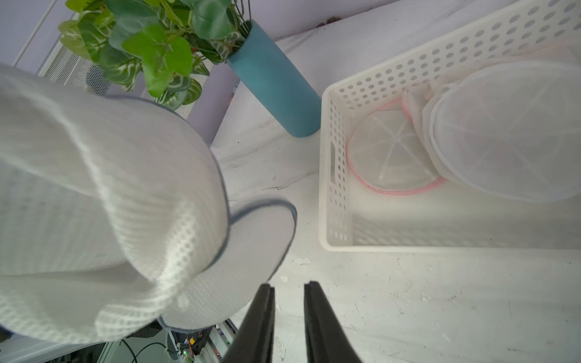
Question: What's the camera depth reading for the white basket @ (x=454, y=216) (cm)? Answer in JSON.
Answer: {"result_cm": 25.9}

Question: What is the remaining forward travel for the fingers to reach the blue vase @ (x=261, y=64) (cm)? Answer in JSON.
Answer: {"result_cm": 29.5}

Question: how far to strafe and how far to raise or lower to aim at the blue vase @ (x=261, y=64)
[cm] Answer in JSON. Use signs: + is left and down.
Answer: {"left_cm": 4.3, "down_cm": -9.2}

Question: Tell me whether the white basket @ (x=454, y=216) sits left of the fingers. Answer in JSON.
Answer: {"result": false}

